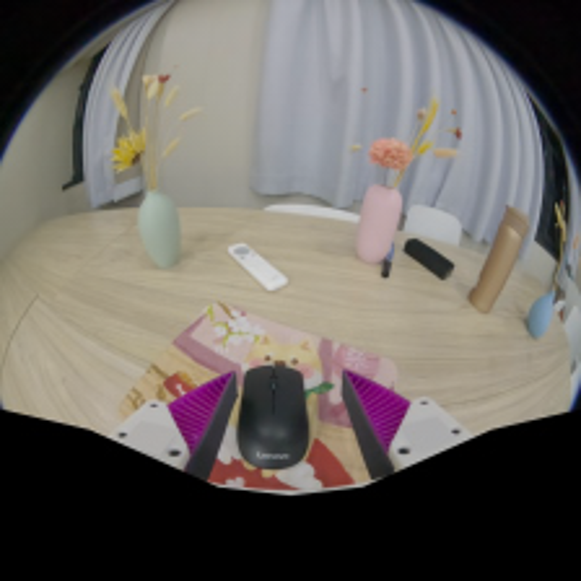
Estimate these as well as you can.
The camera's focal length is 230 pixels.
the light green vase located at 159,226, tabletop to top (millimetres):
129
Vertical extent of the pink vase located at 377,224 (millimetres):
142
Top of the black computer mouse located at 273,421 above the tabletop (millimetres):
38
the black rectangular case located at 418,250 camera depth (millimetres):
437
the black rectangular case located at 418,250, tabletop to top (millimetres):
33
